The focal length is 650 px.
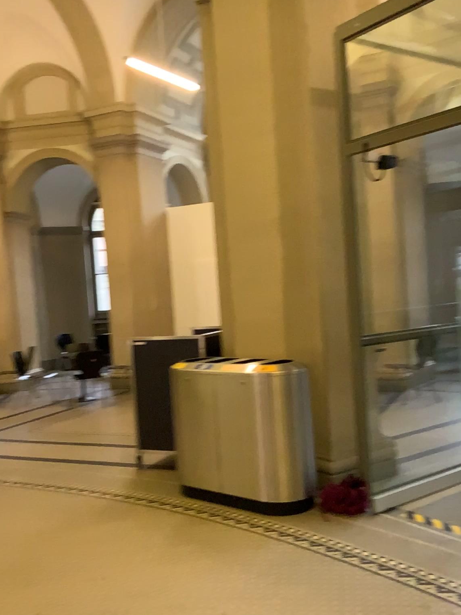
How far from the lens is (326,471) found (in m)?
4.79

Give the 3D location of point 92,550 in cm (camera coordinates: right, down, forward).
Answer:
(-84, 149, 394)

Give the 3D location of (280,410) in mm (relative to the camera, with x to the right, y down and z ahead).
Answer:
(340, 700, 4363)

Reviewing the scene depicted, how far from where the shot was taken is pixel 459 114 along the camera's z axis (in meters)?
3.77

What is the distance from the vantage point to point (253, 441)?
4385 mm

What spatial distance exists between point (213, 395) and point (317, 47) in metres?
2.70

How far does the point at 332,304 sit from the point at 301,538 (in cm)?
169

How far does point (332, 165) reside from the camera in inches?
187

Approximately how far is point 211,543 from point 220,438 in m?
0.86

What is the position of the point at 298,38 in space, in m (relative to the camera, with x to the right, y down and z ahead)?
(0.52, -2.03, 4.89)

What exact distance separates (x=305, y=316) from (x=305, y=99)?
164 centimetres

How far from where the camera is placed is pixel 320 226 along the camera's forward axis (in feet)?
15.9

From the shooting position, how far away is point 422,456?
4.89 meters

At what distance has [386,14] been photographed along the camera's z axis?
4.08 meters

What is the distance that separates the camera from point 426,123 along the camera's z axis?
12.9 ft

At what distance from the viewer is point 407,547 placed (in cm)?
368

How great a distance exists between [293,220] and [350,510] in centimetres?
216

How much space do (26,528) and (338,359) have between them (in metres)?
2.47
